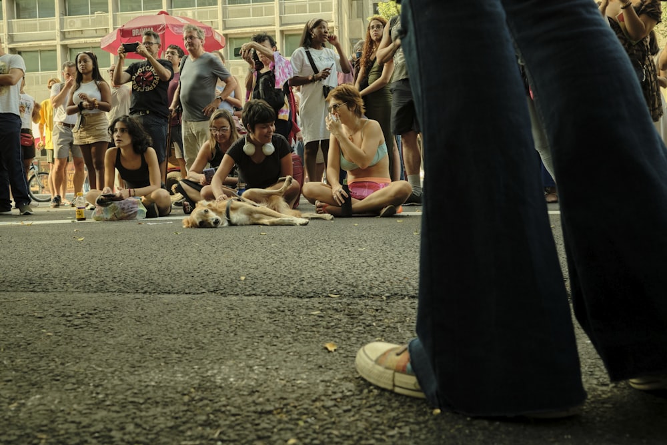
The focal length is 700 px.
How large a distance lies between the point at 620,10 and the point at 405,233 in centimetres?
204

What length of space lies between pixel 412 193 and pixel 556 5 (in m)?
6.01

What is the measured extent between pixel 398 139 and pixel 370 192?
3525 millimetres

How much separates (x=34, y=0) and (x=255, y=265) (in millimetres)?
37868

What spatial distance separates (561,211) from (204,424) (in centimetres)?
69

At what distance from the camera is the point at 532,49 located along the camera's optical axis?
3.98 feet

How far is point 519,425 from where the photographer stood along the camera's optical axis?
43.4 inches

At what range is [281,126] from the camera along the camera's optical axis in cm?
815

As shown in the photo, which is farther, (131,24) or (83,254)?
(131,24)

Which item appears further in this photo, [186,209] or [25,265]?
[186,209]

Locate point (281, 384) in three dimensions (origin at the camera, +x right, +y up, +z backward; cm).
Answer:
(-10, -31, -134)

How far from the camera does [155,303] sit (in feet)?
7.16

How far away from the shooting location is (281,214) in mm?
5734

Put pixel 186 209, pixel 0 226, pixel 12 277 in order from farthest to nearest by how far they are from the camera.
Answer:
pixel 186 209
pixel 0 226
pixel 12 277

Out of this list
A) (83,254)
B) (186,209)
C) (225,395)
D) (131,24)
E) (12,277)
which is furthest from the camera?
(131,24)

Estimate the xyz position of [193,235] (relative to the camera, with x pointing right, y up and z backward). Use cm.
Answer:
(-94, -9, -466)

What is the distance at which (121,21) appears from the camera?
3509cm

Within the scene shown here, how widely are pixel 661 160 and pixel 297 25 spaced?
1345 inches

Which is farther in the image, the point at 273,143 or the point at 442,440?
the point at 273,143

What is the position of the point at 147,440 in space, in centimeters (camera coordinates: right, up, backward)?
(-29, -34, -108)

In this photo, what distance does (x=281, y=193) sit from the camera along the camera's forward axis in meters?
6.41

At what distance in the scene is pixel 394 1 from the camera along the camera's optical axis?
1336 millimetres

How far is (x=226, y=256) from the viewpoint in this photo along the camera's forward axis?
11.1 ft
